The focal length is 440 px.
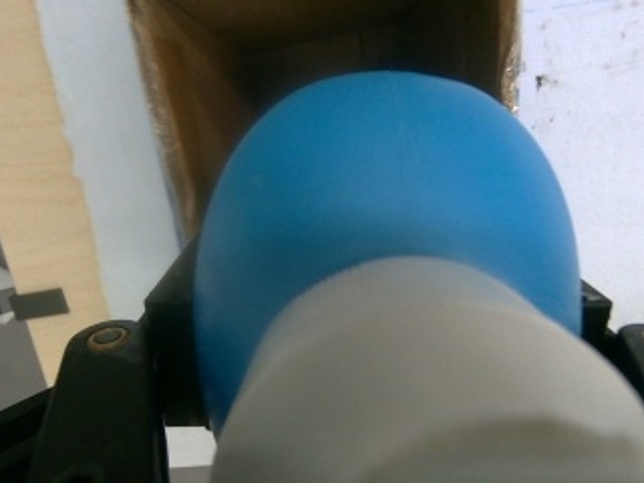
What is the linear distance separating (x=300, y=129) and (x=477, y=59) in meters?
0.08

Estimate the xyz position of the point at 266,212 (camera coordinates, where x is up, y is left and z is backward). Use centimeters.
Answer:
(0.5, 1.0, -8.1)

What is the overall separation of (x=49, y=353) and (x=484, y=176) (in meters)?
0.38

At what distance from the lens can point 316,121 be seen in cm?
8.4

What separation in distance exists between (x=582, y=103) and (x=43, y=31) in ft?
1.14

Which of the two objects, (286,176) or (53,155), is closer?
(286,176)

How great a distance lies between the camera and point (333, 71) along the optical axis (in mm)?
267

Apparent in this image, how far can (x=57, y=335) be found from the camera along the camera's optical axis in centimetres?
34.0

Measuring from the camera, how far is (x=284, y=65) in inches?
10.47

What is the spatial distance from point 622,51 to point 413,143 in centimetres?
26.1

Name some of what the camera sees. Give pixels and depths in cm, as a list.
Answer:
- blue bottle [391,192]: 7.8 cm
- white cap [431,385]: 5.2 cm

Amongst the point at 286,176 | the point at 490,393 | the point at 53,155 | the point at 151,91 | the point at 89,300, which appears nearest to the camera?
the point at 490,393

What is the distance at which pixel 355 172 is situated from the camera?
79 mm

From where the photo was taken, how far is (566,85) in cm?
26.7

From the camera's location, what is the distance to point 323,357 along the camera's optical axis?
0.06 meters

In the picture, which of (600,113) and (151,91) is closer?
(151,91)

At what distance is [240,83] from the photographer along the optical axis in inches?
8.55

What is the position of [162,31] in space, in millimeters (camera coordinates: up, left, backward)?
(60, 46, -123)
